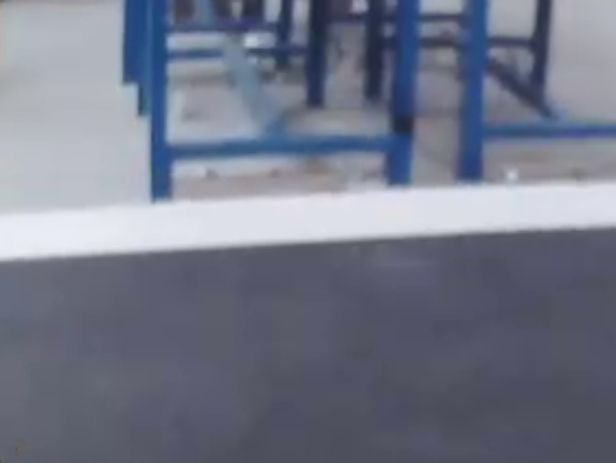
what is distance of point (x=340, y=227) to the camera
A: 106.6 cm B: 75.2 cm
A
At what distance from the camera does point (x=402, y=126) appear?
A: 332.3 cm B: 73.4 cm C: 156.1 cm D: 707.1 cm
A
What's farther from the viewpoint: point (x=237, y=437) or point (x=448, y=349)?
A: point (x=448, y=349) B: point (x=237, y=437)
A
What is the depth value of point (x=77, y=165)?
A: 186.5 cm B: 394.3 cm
B
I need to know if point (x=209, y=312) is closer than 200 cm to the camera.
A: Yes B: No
A
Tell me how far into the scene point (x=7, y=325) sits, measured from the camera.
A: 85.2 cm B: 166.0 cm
A
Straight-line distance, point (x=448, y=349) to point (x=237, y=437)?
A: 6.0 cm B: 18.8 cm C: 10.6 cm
B
